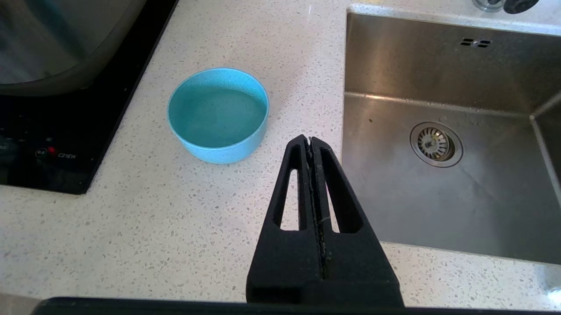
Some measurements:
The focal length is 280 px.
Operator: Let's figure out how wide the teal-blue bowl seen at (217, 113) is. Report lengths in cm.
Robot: 12.4 centimetres
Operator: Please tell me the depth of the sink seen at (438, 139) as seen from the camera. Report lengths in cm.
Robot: 50.7 centimetres
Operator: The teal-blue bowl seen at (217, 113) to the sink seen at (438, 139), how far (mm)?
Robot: 392 millimetres
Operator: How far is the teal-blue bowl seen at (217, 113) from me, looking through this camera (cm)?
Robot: 37.8 centimetres
